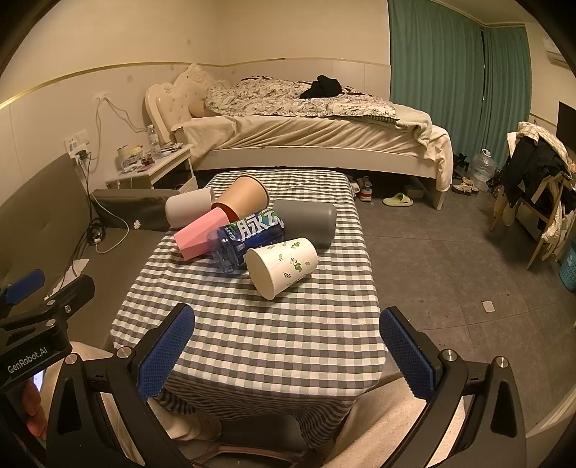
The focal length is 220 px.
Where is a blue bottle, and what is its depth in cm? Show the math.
Location: (248, 236)
Endpoints: (213, 259), (278, 216)
Apparent span = sqrt((278 - 213)^2 + (259 - 216)^2) = 78 px
Real span ≈ 12.1 cm
Depth = focal length * real span / apparent span = 220 * 12.1 / 78 = 34.1 cm
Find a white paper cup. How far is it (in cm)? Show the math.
Location: (282, 266)
Endpoints: (277, 243), (289, 286)
Apparent span = sqrt((289 - 277)^2 + (286 - 243)^2) = 45 px
Real span ≈ 5.8 cm
Depth = focal length * real span / apparent span = 220 * 5.8 / 45 = 28.4 cm
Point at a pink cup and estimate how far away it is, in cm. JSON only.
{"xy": [199, 234], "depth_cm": 34.2}
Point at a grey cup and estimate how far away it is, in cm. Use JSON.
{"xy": [305, 221], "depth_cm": 34.6}
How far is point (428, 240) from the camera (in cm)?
114.4
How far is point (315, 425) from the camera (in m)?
0.288
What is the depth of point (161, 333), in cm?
7.6
